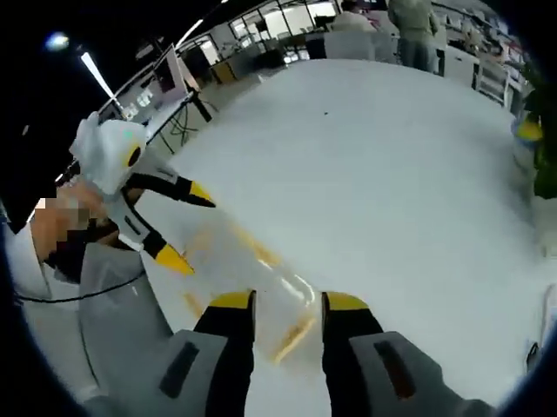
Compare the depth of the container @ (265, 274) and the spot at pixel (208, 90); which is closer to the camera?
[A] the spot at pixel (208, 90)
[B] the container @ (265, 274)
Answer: B
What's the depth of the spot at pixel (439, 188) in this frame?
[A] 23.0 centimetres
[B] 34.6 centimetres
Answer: A
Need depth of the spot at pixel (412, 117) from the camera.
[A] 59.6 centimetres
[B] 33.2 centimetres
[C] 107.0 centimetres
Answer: B
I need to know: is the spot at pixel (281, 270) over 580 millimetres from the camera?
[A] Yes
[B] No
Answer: B
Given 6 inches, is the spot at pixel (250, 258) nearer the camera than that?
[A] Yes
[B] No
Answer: B
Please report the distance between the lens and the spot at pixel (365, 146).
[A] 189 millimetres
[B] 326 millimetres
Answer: B
